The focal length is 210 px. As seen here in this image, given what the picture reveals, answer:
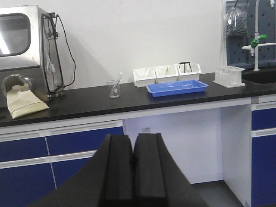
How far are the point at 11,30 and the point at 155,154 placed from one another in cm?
138.6

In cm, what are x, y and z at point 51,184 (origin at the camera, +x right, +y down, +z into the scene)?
(-42.1, 46.3, 113.1)

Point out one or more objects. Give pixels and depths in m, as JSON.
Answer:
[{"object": "steel cabinet", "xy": [25, 43], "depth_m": 1.218}]

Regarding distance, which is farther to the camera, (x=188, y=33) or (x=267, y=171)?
(x=188, y=33)

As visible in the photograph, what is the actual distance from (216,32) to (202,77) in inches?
15.79

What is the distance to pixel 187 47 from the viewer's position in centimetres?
171.9

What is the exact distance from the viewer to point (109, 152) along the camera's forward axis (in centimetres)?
9.7

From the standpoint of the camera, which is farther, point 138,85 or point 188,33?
point 188,33

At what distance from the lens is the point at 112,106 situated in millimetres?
1099

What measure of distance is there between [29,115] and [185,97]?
791mm

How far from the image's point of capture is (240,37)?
169.0 centimetres

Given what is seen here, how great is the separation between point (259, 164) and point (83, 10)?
154.2 cm

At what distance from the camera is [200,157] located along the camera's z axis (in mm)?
1525

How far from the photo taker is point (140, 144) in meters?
0.100

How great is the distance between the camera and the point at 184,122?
4.822 ft

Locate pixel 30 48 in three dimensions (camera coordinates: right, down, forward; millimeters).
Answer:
(-556, -257, 1180)

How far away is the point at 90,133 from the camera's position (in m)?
1.083

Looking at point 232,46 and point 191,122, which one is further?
point 232,46
